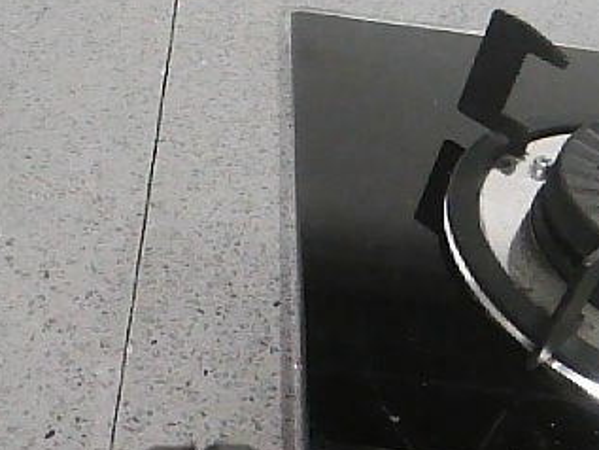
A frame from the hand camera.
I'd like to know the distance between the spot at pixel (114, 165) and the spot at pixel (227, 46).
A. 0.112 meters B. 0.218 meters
A
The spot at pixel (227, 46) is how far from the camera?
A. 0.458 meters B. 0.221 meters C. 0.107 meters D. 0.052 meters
A
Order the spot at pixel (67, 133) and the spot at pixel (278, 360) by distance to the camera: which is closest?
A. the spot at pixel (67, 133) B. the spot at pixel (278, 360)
B
